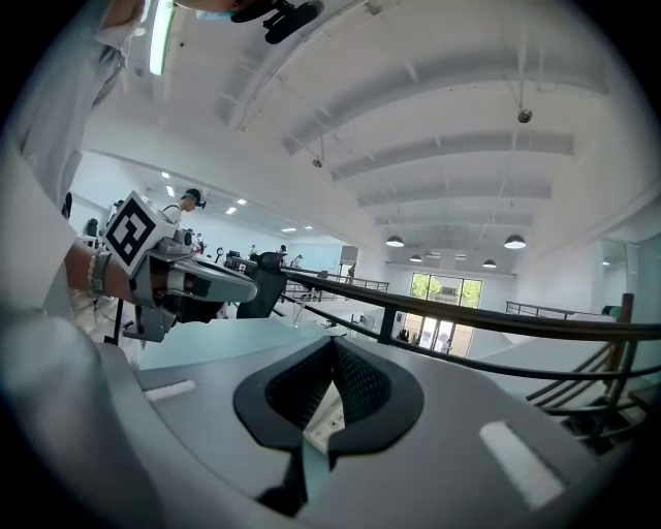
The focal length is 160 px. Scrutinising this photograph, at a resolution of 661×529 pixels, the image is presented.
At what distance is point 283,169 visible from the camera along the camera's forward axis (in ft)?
10.961

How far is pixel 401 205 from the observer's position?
4.569m

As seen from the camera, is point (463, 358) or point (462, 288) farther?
point (462, 288)

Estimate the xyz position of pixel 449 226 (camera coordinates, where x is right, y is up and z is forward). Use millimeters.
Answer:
(4122, 1202, 4703)

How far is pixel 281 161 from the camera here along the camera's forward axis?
127.78 inches

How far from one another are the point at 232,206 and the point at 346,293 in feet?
20.845

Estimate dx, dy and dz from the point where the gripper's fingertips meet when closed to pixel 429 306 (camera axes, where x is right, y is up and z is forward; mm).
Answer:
(431, -147, 506)

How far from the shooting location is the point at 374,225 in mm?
6066

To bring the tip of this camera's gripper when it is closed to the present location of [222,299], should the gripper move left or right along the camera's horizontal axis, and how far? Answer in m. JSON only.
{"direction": "left", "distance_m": 0.117}

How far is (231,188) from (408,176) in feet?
13.414

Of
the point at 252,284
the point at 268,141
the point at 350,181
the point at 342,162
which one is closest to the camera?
the point at 252,284

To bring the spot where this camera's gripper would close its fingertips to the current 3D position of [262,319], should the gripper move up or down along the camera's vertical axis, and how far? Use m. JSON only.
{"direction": "down", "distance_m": 0.275}

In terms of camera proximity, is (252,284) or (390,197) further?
(390,197)

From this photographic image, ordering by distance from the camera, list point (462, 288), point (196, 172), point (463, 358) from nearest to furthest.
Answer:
1. point (463, 358)
2. point (196, 172)
3. point (462, 288)

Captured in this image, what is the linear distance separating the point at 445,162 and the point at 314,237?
4.928m

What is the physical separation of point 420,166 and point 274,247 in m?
5.919

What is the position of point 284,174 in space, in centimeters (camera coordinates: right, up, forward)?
(-115.5, 208.2, 338.6)

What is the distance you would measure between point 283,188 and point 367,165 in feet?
6.863

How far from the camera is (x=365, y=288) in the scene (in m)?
0.856

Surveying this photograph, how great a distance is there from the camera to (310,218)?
13.682 feet

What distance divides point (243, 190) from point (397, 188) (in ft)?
12.981

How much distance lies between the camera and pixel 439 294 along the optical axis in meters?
5.438

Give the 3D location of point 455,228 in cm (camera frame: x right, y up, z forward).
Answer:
(426.7, 111.0, 454.8)

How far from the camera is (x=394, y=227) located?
19.963 ft

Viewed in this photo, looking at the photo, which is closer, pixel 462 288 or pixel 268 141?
pixel 268 141

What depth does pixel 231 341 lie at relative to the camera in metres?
0.505

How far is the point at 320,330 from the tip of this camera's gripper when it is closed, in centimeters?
79.2
